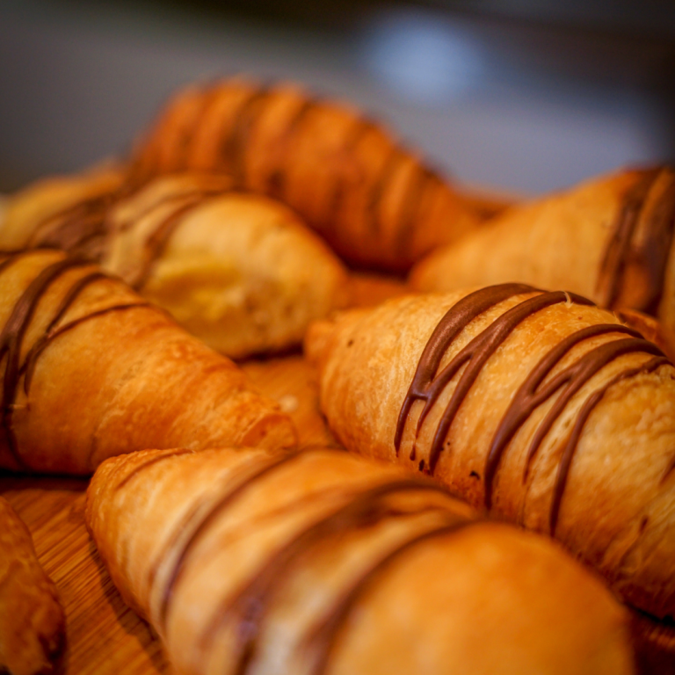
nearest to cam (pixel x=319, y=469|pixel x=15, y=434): Pixel x=319, y=469
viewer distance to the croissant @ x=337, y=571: 189 mm
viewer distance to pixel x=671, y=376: 236 mm
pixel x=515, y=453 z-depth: 231 mm
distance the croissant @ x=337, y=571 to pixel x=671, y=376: 95 mm
